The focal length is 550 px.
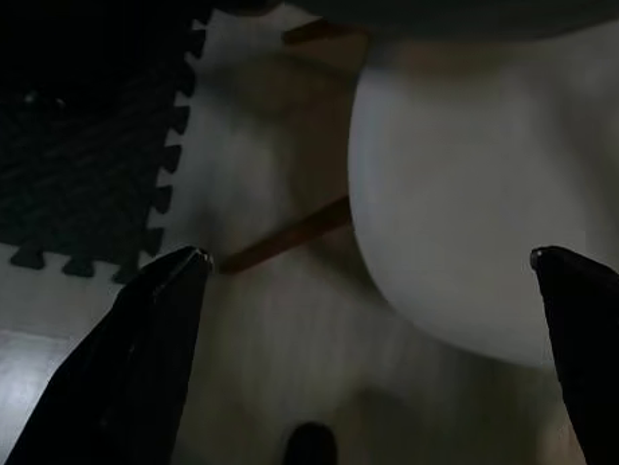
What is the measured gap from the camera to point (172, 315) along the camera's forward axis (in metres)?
0.092

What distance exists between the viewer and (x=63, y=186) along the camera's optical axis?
62.4 cm

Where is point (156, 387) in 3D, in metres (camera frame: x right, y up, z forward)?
(-0.023, -0.024, 0.086)

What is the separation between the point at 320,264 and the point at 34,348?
33.9 cm

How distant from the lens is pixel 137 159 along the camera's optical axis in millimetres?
653

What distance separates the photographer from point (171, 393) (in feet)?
0.306

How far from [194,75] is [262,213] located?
0.198m

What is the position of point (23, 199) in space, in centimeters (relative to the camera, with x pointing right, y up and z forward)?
(-31.3, 3.7, 61.0)

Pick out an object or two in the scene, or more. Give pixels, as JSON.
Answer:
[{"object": "wooden chair leg", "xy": [289, 239]}]

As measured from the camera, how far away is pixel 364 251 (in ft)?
1.093

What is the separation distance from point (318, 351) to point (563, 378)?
592 millimetres

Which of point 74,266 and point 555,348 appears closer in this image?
point 555,348

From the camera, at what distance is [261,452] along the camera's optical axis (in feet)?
2.106

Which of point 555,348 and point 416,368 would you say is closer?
point 555,348

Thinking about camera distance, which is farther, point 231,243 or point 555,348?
point 231,243

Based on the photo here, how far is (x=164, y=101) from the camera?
2.214 feet

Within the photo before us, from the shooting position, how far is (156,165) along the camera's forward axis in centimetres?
65.9

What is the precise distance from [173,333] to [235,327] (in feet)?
1.870
